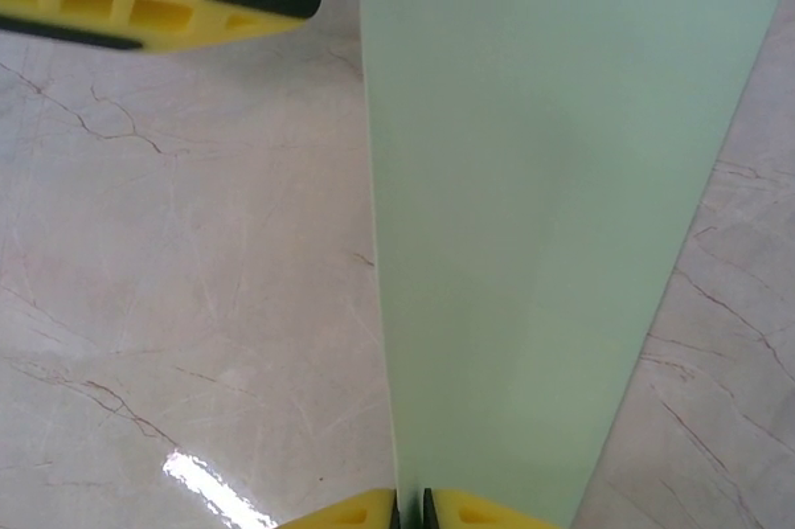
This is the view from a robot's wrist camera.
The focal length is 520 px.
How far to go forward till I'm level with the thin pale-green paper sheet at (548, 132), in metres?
0.06m
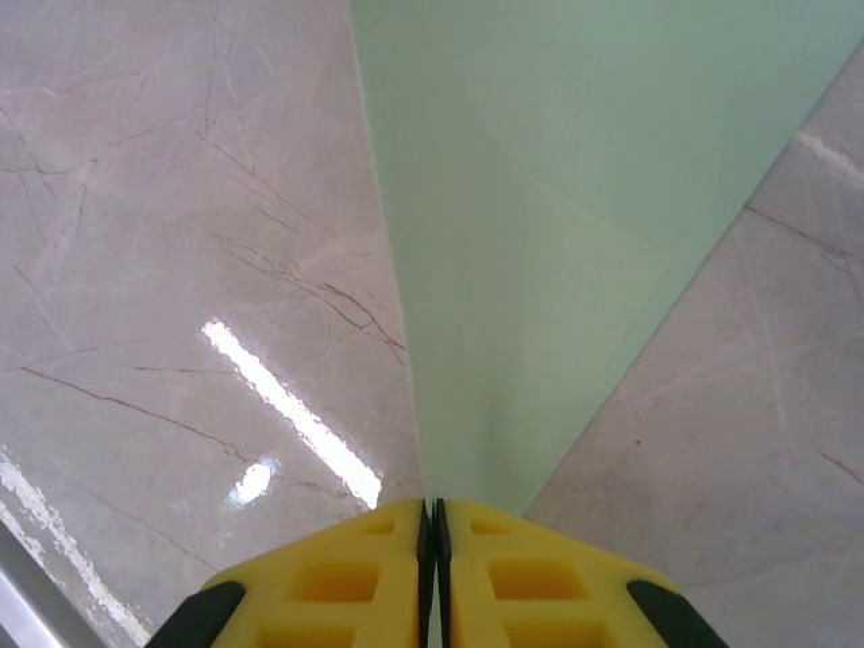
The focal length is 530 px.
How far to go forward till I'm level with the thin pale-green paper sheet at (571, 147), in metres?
0.04m
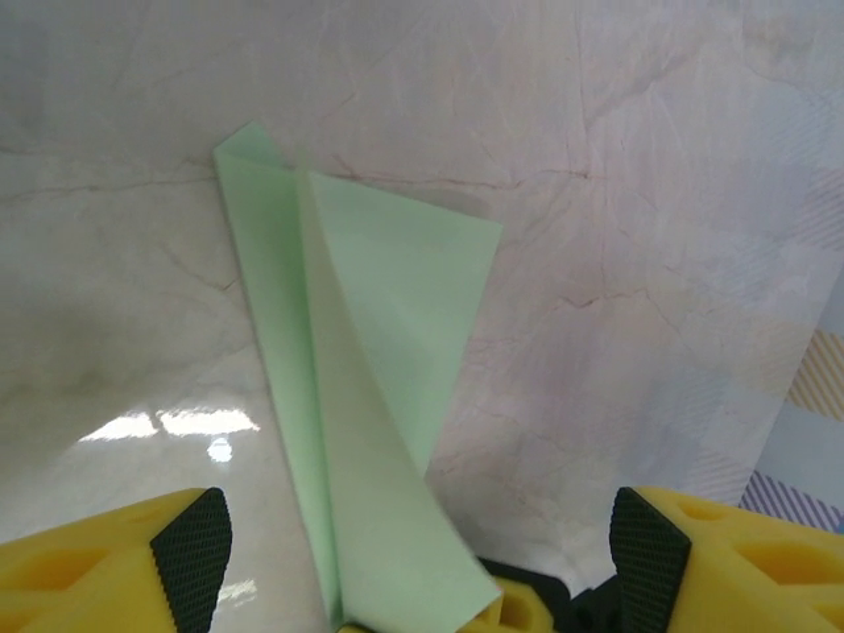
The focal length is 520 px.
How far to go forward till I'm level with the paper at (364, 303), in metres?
0.06m
